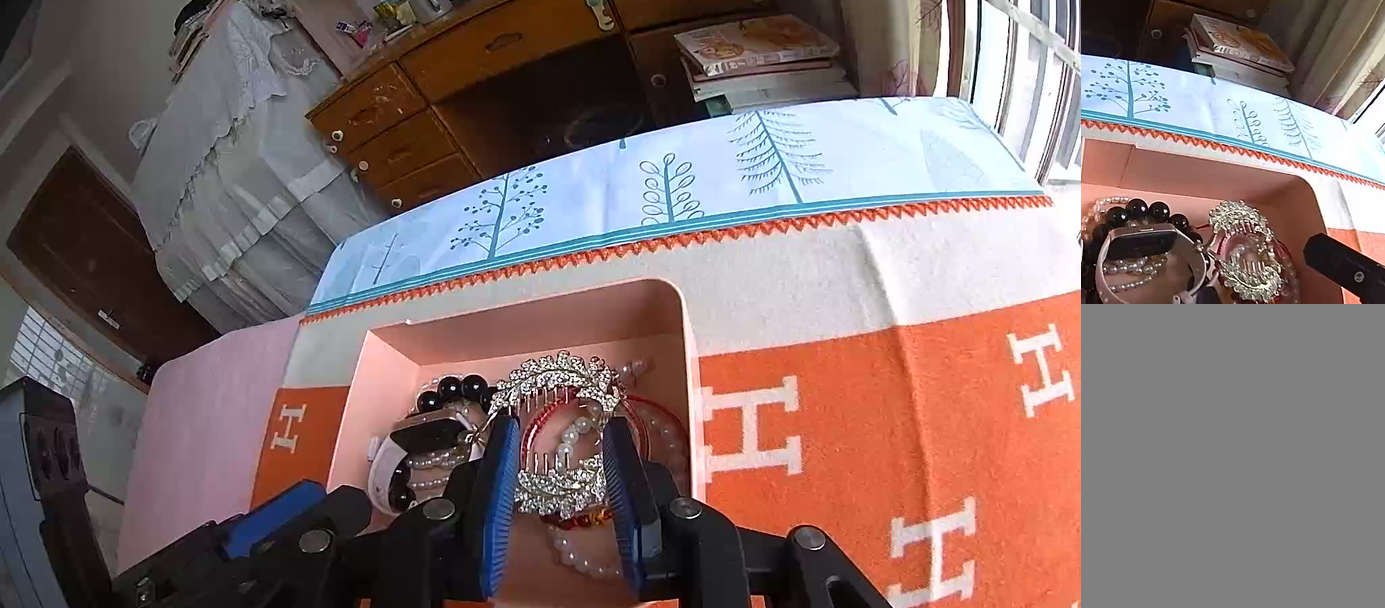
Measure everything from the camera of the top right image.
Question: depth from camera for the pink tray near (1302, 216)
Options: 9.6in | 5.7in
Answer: 9.6in

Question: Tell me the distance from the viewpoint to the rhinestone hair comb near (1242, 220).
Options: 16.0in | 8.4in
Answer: 8.4in

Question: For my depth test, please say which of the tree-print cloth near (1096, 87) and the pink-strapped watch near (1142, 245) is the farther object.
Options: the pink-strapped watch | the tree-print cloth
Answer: the tree-print cloth

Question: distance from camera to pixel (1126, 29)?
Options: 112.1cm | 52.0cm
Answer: 112.1cm

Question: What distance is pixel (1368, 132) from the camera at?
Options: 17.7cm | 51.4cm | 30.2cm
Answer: 51.4cm

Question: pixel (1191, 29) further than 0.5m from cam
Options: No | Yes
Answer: Yes

